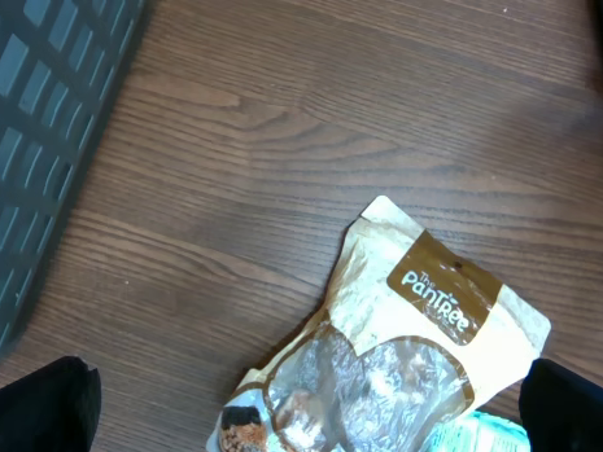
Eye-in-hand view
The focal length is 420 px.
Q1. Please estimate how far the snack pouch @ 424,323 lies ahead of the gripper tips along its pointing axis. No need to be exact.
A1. 16cm

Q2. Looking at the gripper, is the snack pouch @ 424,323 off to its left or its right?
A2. right

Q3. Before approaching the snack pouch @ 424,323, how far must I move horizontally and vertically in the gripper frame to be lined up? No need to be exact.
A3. 9cm right, 11cm down

